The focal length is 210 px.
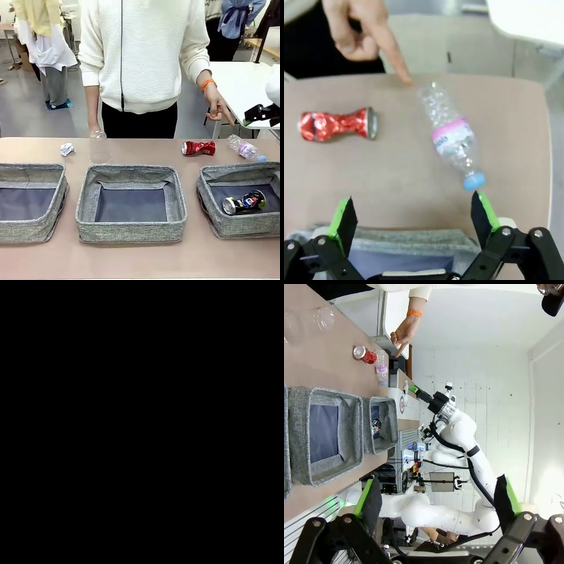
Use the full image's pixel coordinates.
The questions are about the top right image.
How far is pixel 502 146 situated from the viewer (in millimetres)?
334

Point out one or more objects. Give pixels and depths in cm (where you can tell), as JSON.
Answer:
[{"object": "clear bottle", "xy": [451, 137]}, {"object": "crushed red can", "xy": [335, 124], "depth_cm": 31.0}]

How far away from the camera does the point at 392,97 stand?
0.36 meters

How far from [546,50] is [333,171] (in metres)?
1.64

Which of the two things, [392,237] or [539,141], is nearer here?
[392,237]

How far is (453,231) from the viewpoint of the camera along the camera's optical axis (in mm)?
277

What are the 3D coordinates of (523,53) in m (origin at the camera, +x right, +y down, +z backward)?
(0.720, -0.611, -1.332)

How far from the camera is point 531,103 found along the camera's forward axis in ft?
1.16

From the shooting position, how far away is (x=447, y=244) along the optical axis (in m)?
0.23

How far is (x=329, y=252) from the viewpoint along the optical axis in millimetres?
80

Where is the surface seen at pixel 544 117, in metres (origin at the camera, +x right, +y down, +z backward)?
(0.218, -0.041, -0.345)

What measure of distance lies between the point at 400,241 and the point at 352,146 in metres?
0.18

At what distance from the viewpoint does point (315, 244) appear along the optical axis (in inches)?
3.29

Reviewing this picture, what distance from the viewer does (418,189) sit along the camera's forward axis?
32.4cm

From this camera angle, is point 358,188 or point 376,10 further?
point 358,188

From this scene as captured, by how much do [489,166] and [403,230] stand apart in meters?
0.17

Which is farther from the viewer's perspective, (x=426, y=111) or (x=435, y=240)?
(x=426, y=111)

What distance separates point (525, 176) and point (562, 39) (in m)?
0.36
